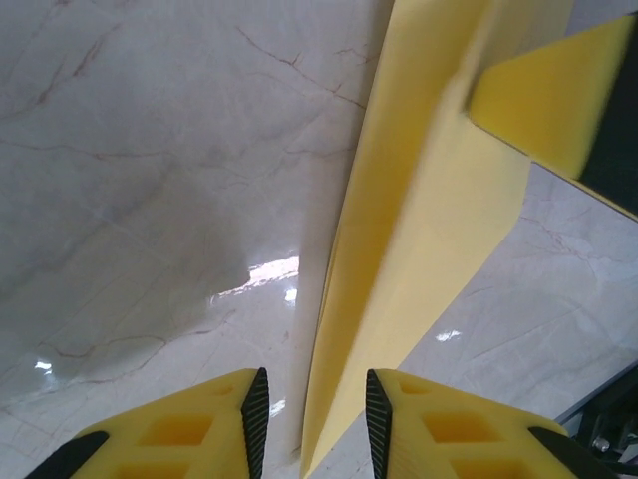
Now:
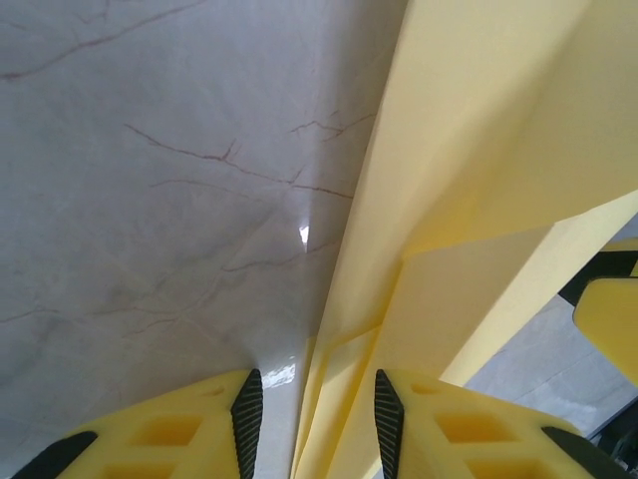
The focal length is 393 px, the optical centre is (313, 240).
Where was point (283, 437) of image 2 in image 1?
[314, 319]
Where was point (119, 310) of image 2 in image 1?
[214, 166]
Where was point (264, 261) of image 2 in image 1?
[312, 151]
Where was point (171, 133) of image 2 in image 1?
[263, 38]
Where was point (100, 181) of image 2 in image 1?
[216, 63]
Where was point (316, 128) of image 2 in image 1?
[352, 54]
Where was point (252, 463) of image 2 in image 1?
on the gripper
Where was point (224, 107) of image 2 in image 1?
[296, 26]
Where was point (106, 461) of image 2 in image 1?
on the gripper
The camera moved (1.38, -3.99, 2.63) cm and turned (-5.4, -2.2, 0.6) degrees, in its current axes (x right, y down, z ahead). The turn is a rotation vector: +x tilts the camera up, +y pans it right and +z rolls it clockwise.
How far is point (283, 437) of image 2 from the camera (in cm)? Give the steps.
Match in image 1: (314, 319)
Lens distortion: small
Corrected for the turn = (314, 319) rotated by (5.4, 2.2, -0.6) degrees = (330, 281)
Disparity in y = 281 − 437 = -156 px
Pixels from centre = 281 − 240 = 41 px
Depth = (focal length × move down − pixels from centre × move ahead) / disparity = (393 × (-3.99) − 41 × 2.63) / (-156) = (-1568.07 − 107.83) / (-156) = -1675.9 / (-156) = 10.7 cm
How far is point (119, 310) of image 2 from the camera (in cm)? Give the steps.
Match in image 1: (214, 166)
Lens distortion: small
Corrected for the turn = (214, 166) rotated by (5.4, 2.2, -0.6) degrees = (227, 129)
Disparity in y = 129 − 310 = -181 px
Pixels from centre = 129 − 240 = -111 px
Depth = (focal length × move down − pixels from centre × move ahead) / disparity = (393 × (-3.99) − (-111) × 2.63) / (-181) = (-1568.07 − (-291.93)) / (-181) = -1276.14 / (-181) = 7.1 cm
